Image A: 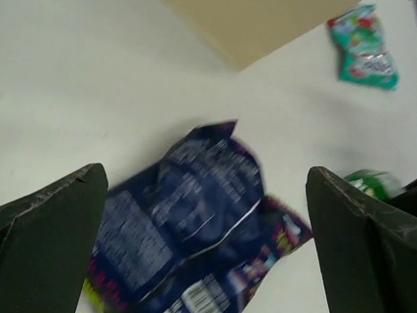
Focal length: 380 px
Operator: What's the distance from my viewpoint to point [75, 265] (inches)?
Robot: It's roughly 4.8 inches from the lens.
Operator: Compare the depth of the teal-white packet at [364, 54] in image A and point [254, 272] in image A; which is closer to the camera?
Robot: That would be point [254, 272] in image A.
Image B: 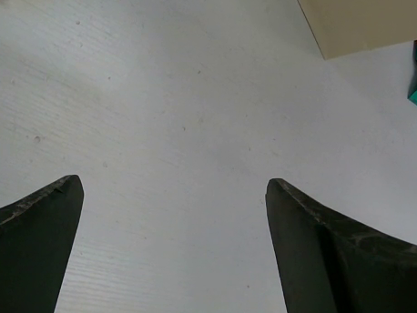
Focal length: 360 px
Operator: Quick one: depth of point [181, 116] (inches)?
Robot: I'd estimate 12.6 inches.
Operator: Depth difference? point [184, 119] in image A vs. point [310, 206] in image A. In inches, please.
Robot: Around 11.0 inches deeper.
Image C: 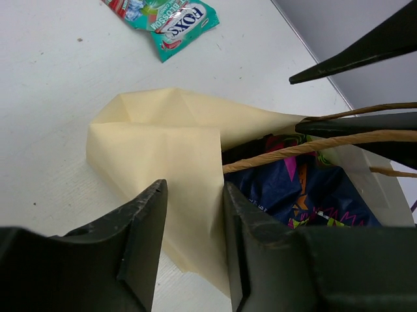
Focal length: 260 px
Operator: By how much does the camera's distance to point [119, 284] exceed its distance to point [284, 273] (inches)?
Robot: Just about 1.0 inches.
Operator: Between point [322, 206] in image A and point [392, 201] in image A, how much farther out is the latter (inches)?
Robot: Estimated 14.0 inches.
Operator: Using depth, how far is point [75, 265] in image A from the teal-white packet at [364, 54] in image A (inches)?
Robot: approx 23.7 inches
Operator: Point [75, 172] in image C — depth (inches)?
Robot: It's roughly 13.3 inches from the lens.
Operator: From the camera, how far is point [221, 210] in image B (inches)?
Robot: It's about 13.7 inches away.
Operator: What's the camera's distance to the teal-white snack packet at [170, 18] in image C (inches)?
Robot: 16.2 inches from the camera.
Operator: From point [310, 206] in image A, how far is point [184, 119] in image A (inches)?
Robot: ~11.6 inches
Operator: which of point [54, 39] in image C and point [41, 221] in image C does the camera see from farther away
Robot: Point [54, 39] in image C.
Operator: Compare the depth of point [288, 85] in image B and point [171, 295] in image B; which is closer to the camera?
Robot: That would be point [171, 295] in image B.
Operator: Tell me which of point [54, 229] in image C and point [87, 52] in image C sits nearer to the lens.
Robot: Should be point [54, 229] in image C.
